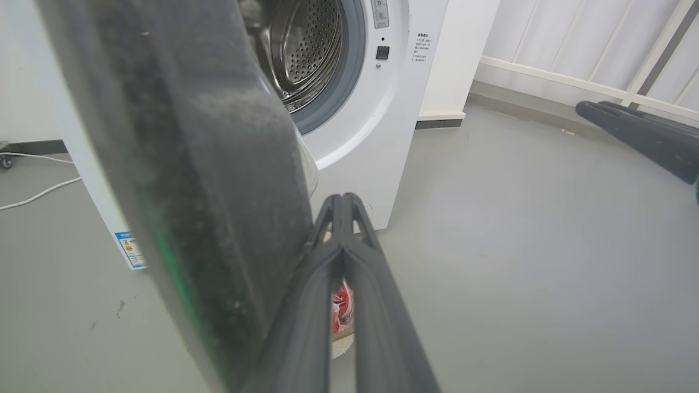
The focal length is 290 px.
Which sits in front relative to the camera, the point at <506, 164> or the point at <75, 294>?
=> The point at <75, 294>
Give me the range from the camera to the point at <427, 131>. (Unit: m)
=> 1.345 meters
Check if the point at <586, 352> is closer to camera than the point at <189, 382>.
=> No
Could you estimate how far the point at <476, 150> is from the camera (m)?
=> 1.252 meters
